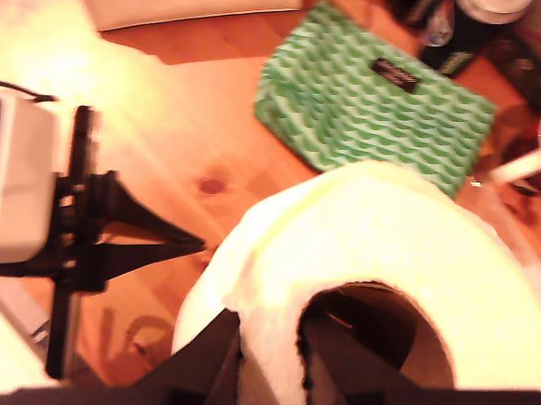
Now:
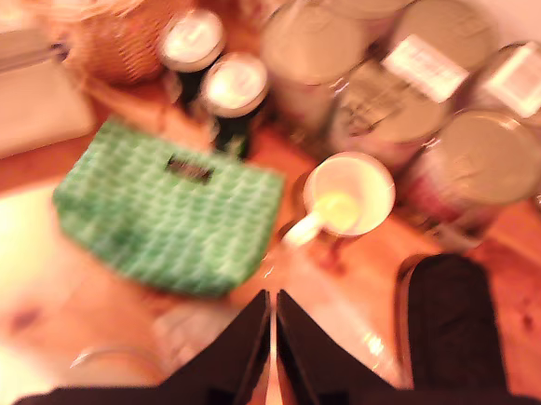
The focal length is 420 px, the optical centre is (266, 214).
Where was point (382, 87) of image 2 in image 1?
out of view
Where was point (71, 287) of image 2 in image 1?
[258, 167]
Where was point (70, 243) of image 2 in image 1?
[262, 123]
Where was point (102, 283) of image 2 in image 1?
[288, 171]
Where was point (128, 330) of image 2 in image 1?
hidden
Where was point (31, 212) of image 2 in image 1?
[228, 83]
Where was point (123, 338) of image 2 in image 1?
hidden
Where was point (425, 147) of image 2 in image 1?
out of view
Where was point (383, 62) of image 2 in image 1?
out of view
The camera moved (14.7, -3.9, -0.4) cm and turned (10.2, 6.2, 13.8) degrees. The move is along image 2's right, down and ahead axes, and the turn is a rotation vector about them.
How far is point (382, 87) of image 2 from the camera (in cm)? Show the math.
Match in image 1: out of view, so can't triangulate
Estimated depth ≈ 41.1 cm
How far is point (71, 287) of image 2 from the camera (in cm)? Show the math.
Match in image 1: (258, 167)
Lens distortion: small
With the camera's turn undone = (258, 167) rotated by (-10.2, -6.2, -13.8) degrees = (211, 250)
Shift in x = 211 - 71 = 140 px
Pixels from centre = 211 - 266 = -55 px
Depth = (focal length * move right - pixels from centre * move ahead) / shift = (420 * 14.7 - (-55) * (-0.4)) / 140 = (6174 - 22) / 140 = 6152 / 140 = 43.9 cm
